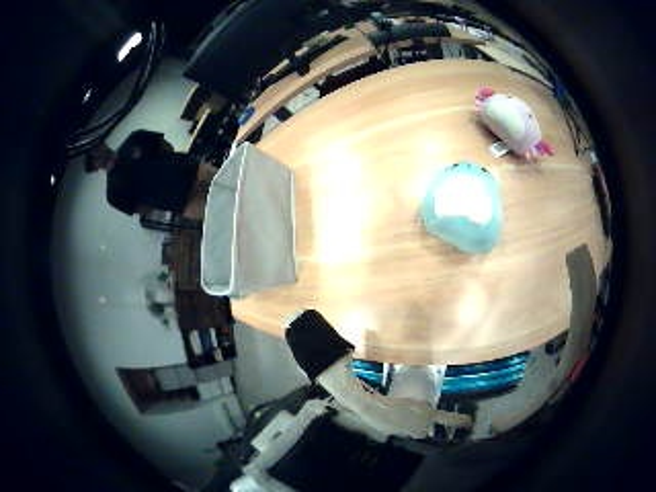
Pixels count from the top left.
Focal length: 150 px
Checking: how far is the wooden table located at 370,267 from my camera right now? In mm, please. 271
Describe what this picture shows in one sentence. A fisheye view of an office shows a light wooden table with a grey fabric bin, a round light-blue object and a white and pink plush toy on it, with a person in dark clothing in the background.
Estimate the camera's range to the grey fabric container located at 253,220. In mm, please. 283
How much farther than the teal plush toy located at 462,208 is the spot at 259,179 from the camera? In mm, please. 181
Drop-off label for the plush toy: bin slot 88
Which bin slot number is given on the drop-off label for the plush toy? The label gives bin slot 88.
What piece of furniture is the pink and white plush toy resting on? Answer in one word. Table
